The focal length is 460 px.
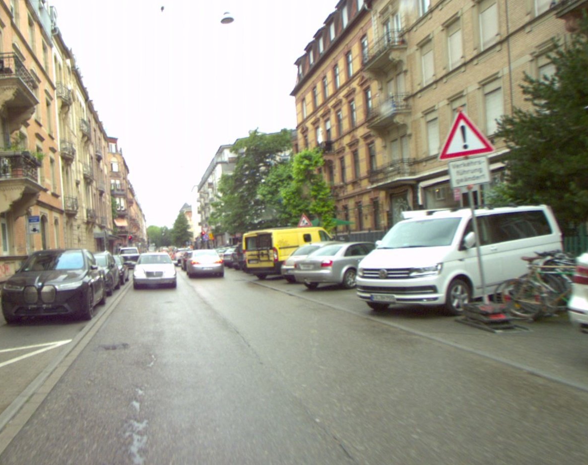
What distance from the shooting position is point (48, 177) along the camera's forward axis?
71.6ft

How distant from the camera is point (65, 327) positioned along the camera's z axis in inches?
358

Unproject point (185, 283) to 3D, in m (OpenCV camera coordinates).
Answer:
(-5.06, 2.36, 20.69)

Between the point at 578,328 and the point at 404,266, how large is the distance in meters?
3.51

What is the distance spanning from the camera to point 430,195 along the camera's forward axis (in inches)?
1071

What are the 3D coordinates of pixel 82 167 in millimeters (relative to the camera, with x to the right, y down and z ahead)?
(-16040, -5094, 32273)

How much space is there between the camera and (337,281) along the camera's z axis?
14556 mm

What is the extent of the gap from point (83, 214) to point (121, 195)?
4454 centimetres

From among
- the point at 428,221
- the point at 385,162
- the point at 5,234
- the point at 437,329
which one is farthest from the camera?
the point at 385,162

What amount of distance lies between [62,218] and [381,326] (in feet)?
70.2

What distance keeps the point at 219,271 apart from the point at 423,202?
11.5 meters

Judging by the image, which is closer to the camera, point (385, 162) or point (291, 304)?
point (291, 304)

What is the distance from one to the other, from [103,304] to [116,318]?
1970 mm

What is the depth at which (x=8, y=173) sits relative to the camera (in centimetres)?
1394

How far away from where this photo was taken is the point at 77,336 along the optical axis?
26.8ft

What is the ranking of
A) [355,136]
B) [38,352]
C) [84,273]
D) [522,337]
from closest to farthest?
1. [38,352]
2. [522,337]
3. [84,273]
4. [355,136]

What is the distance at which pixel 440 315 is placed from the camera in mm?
10129

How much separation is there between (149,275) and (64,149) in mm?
14244

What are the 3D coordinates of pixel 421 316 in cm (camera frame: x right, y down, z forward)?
(240, 173, 1034)

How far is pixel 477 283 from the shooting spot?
9615 millimetres

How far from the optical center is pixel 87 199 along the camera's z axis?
3419 cm

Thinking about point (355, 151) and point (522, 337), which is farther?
point (355, 151)
